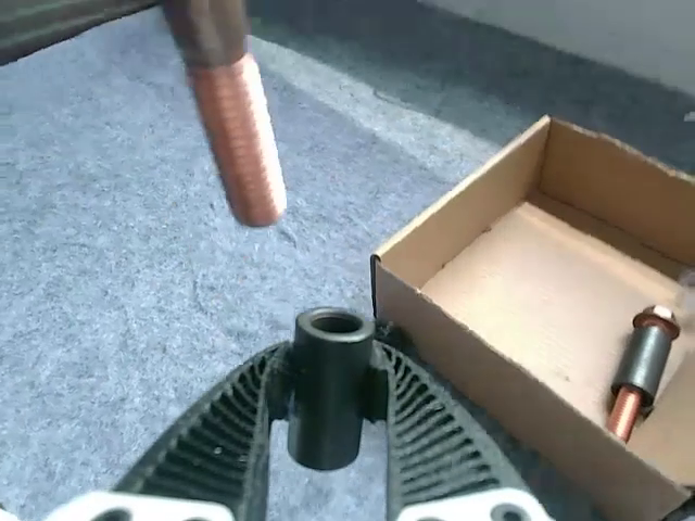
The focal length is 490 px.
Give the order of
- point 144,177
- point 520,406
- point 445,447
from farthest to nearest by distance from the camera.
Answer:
point 144,177
point 520,406
point 445,447

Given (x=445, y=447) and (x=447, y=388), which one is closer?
(x=445, y=447)

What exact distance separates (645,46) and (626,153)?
0.632 feet

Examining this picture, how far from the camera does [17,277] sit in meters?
0.302

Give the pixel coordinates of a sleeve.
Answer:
(328, 407)

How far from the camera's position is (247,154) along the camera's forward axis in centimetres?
7.7

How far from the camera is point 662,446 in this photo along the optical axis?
18.6 centimetres

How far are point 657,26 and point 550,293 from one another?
0.867 feet

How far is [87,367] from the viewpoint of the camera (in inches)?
10.07

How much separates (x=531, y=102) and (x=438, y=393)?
13.94 inches

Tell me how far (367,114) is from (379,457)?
277mm

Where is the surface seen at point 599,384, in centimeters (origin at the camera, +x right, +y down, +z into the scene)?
(11.4, 5.9, 23.3)

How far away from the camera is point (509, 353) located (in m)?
0.246

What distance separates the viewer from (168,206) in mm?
339

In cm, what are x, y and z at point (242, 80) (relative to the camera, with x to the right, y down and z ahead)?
(-1.7, -2.6, 7.1)

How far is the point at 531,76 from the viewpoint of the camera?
0.422m

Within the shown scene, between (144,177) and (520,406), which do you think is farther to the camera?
(144,177)

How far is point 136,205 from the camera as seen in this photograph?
342mm
